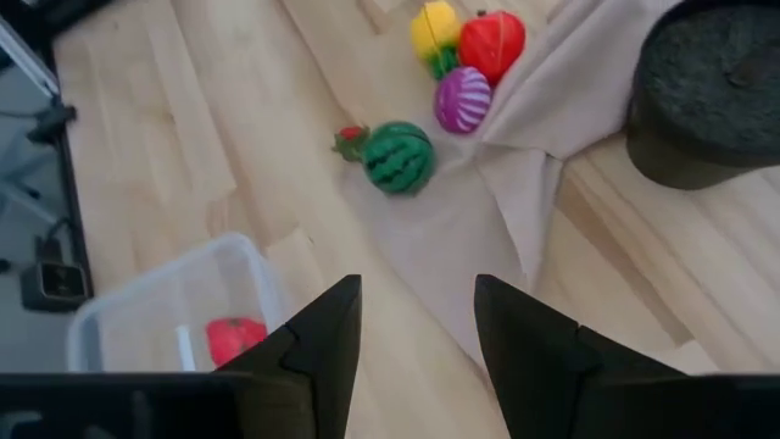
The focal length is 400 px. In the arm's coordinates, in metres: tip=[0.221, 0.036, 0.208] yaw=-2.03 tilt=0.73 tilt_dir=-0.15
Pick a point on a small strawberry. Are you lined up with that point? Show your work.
Small strawberry: pixel (354, 134)
Spot straight below the gripper: (476, 335)
Offset right in the image ≈ -0.098 m
Offset up in the image ≈ 0.181 m
Image right, in the arm's axes = (cos(yaw), sin(yaw)) = (cos(-2.03), sin(-2.03)) = (-0.443, -0.896)
Image up, in the arm's axes = (-sin(yaw), cos(yaw)) = (0.896, -0.443)
Move = offset right · image right + offset up · image up = -0.098 · (-0.443, -0.896) + 0.181 · (0.896, -0.443) = (0.206, 0.008) m
New position = tip + move = (0.221, 0.036) + (0.206, 0.008) = (0.427, 0.044) m
Distance to move = √(0.206² + 0.008²) = 0.206 m
Lined up (within 0.02 m)? 0.206 ≥ 0.02, so no
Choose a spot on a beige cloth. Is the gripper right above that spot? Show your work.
Beige cloth: pixel (458, 232)
Spot straight below the gripper: (476, 335)
Offset right in the image ≈ -0.009 m
Offset up in the image ≈ 0.086 m
Image right, in the arm's axes = (cos(yaw), sin(yaw)) = (cos(-2.03), sin(-2.03)) = (-0.443, -0.896)
Image up, in the arm's axes = (-sin(yaw), cos(yaw)) = (0.896, -0.443)
Move = offset right · image right + offset up · image up = -0.009 · (-0.443, -0.896) + 0.086 · (0.896, -0.443) = (0.081, -0.030) m
New position = tip + move = (0.221, 0.036) + (0.081, -0.030) = (0.302, 0.006) m
Distance to move = √(0.081² + (-0.030)²) = 0.086 m
Lined up (within 0.02 m)? 0.086 ≥ 0.02, so no
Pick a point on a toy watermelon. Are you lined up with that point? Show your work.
Toy watermelon: pixel (396, 156)
Spot straight below the gripper: (476, 335)
Offset right in the image ≈ -0.050 m
Offset up in the image ≈ 0.136 m
Image right, in the arm's axes = (cos(yaw), sin(yaw)) = (cos(-2.03), sin(-2.03)) = (-0.443, -0.896)
Image up, in the arm's axes = (-sin(yaw), cos(yaw)) = (0.896, -0.443)
Move = offset right · image right + offset up · image up = -0.050 · (-0.443, -0.896) + 0.136 · (0.896, -0.443) = (0.144, -0.015) m
New position = tip + move = (0.221, 0.036) + (0.144, -0.015) = (0.365, 0.021) m
Distance to move = √(0.144² + (-0.015)²) = 0.145 m
Lined up (within 0.02 m)? 0.145 ≥ 0.02, so no
